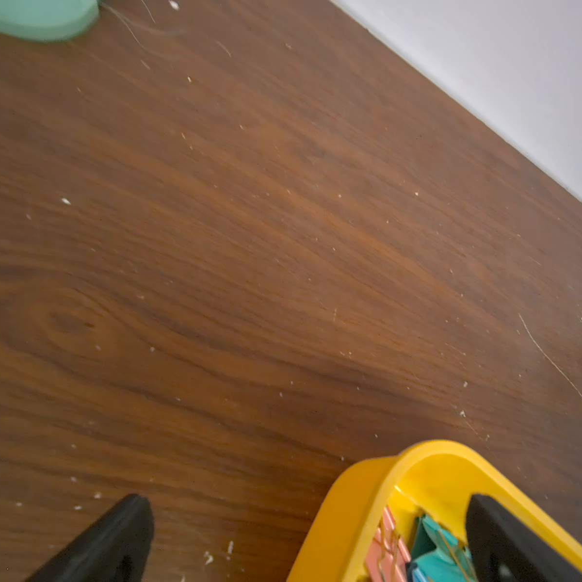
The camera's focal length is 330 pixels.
Using the box @ (x=433, y=456) as the anchor, which vertical direction in the image is the clips @ (x=438, y=551)? Answer up or down. Down
Say left or right: where is the gripper relative to the clips @ (x=438, y=551) in the picture? Left
Which side of the gripper jaws is the box @ (x=433, y=456) on in the image, right or left? Right
Would a 4 inches forward shift leave the gripper's fingertips short of the box @ (x=433, y=456)? No
